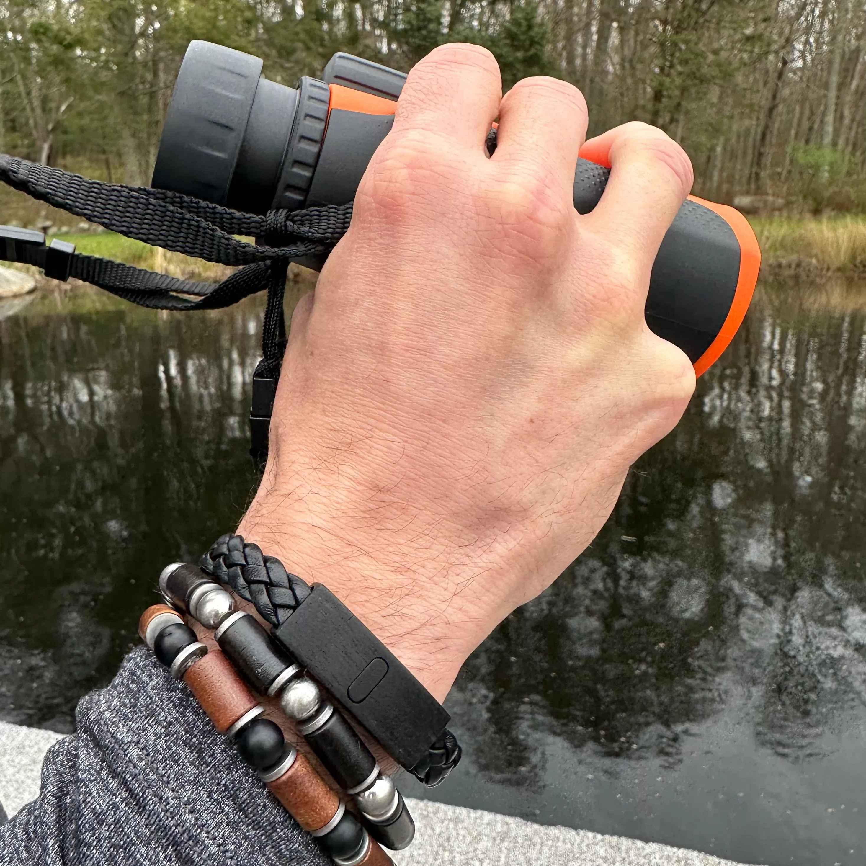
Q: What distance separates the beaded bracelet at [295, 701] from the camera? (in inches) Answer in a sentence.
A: The beaded bracelet at [295, 701] is at a depth of 9.1 in.
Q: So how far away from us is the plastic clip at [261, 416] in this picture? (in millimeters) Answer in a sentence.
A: The distance between the lens and the plastic clip at [261, 416] is 314 mm.
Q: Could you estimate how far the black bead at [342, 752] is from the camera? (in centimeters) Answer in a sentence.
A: In camera coordinates, the black bead at [342, 752] has a depth of 23.1 cm.
